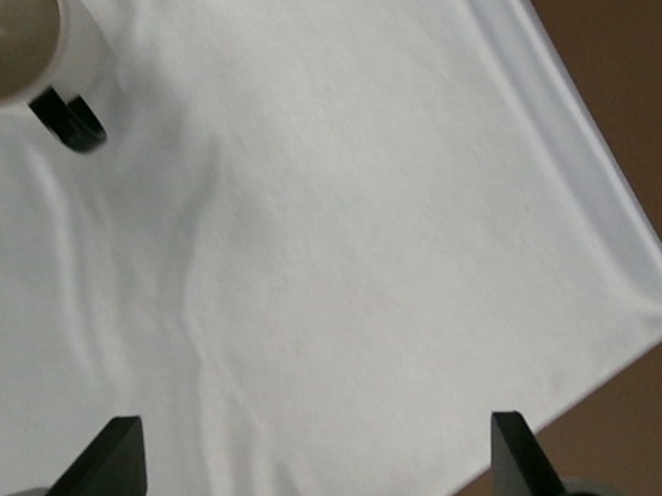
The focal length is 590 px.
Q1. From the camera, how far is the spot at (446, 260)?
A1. Approximately 0.432 m.

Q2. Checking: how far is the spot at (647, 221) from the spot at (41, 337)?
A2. About 0.449 m, straight-line.

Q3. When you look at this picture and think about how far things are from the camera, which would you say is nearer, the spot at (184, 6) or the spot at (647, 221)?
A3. The spot at (184, 6), by the look of it.

